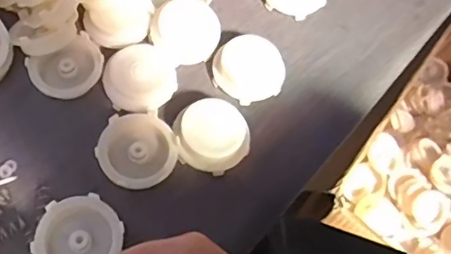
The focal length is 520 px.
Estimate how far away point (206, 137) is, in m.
0.360
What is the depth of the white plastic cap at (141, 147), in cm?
36.4
